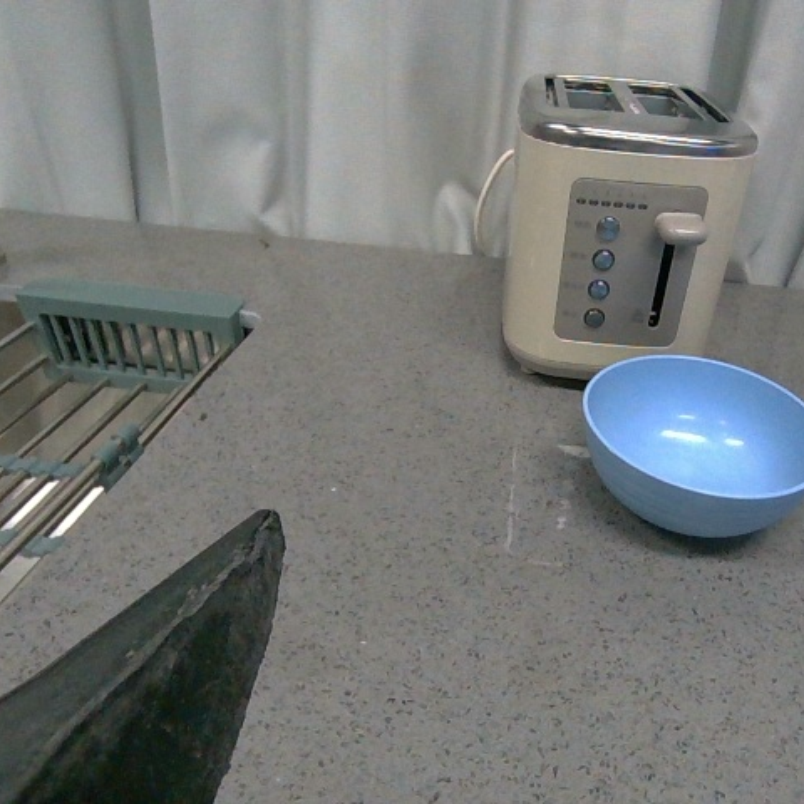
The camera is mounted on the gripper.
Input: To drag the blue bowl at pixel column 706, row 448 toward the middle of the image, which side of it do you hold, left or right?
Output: left
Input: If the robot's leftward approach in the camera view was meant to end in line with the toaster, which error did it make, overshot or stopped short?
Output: overshot
